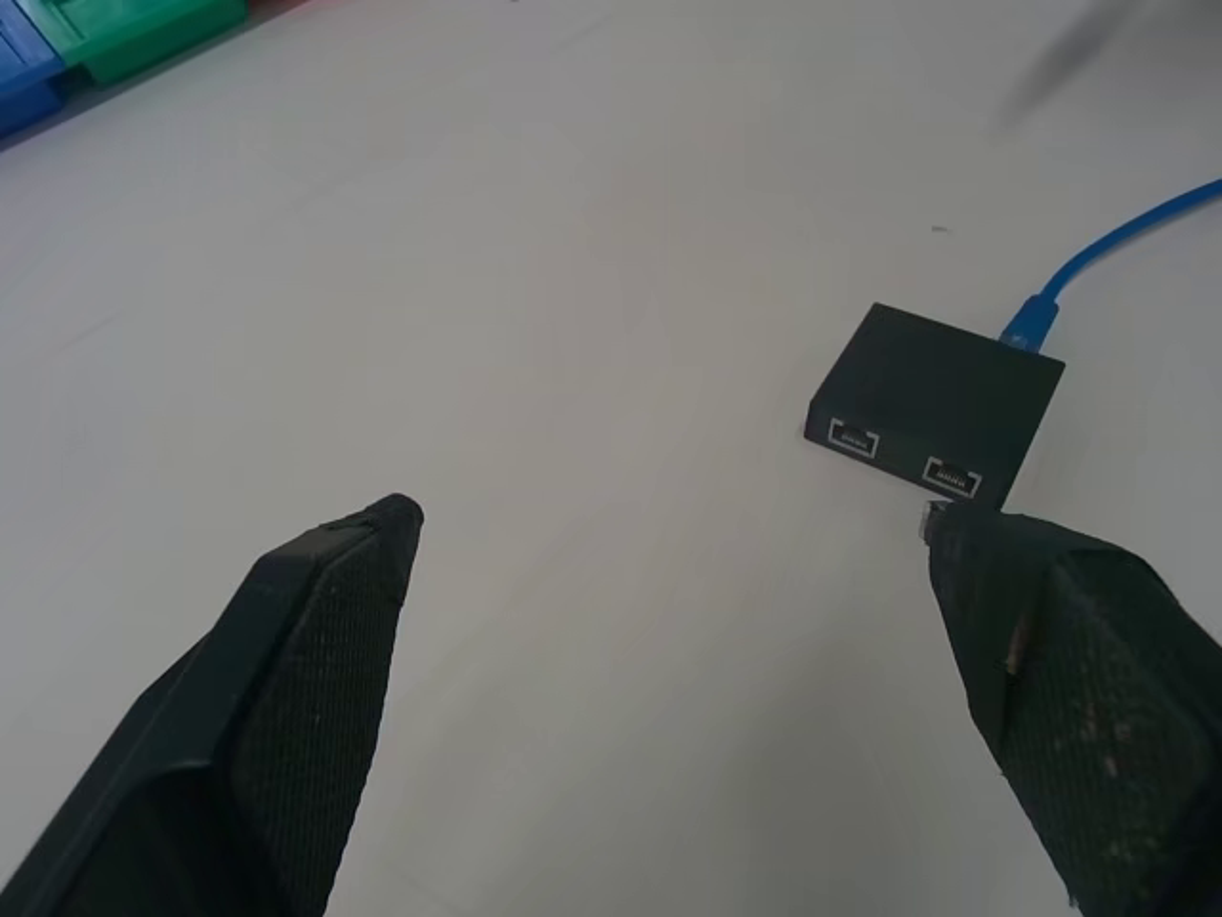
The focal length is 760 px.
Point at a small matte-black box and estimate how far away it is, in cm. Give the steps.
Position in the image: (930, 402)
Edge pixels: (836, 361), (1031, 440)
Size in pixels = sqrt((1031 - 836)^2 + (440 - 361)^2) = 210 px
Real size: about 5.2 cm
Depth = focal length * real size / size in pixels = 760 * 5.2 / 210 = 18.8 cm
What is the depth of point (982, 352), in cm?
20.0
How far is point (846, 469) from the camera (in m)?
0.203
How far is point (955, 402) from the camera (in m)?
0.193
